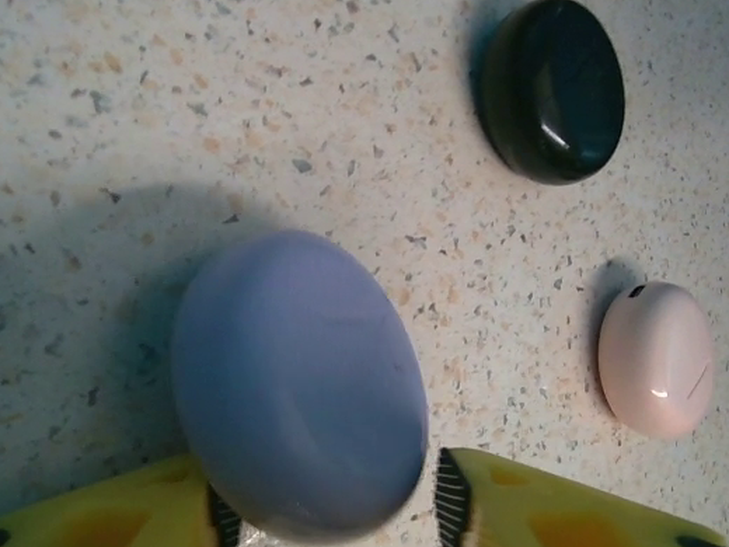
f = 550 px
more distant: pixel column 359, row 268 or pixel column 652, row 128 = pixel column 652, row 128
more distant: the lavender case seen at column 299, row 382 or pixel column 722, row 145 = pixel column 722, row 145
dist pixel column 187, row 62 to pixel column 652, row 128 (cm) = 19
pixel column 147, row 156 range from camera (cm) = 9
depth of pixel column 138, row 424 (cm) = 9
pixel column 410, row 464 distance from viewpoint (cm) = 8
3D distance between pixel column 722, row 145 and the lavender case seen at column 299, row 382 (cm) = 27
